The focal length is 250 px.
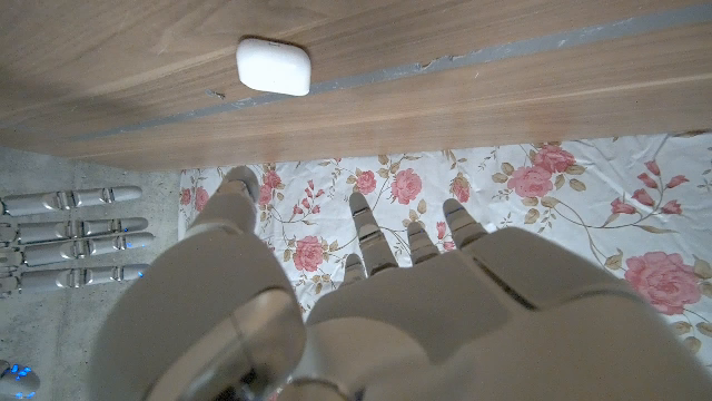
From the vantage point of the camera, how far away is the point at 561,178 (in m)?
0.40

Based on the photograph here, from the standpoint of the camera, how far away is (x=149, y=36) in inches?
7.79

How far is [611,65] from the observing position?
217mm

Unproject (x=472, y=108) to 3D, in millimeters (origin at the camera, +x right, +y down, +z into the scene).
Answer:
(149, -109, 302)

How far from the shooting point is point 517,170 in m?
0.42

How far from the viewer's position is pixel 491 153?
1.447 feet

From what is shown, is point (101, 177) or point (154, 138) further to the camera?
point (101, 177)

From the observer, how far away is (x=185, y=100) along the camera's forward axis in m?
0.31

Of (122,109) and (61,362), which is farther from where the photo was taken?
(61,362)

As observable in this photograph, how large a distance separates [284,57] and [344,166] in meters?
0.36

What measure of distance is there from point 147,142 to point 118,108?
16.6 centimetres

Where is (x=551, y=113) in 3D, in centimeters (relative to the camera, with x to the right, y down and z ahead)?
(25.0, -10.6, 30.7)

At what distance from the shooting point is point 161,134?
42.8 cm

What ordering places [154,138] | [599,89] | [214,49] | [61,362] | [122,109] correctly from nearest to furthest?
[214,49] → [599,89] → [122,109] → [154,138] → [61,362]

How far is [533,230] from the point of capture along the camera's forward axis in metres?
0.41

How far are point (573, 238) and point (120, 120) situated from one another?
2.345 ft

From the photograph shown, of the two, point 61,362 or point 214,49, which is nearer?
point 214,49

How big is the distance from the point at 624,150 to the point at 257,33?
20.62 inches

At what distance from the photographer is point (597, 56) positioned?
0.21 m

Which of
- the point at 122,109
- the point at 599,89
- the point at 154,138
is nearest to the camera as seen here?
the point at 599,89

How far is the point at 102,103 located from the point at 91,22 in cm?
18.0

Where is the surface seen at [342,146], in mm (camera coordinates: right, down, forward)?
(-15, -103, 462)

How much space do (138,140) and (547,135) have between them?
71.2cm
